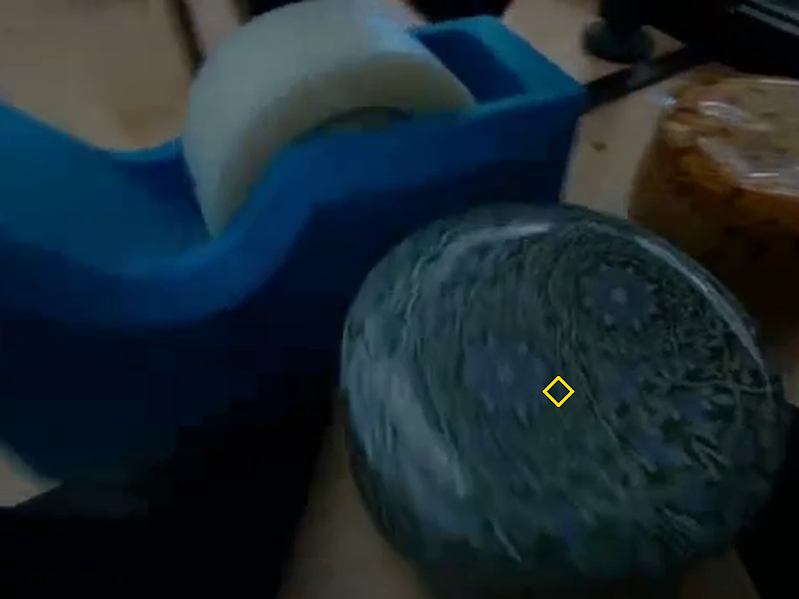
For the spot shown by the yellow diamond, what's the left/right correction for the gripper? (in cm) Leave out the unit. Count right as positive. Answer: 0.3
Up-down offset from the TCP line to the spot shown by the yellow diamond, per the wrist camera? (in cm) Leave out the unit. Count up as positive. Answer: 2.3
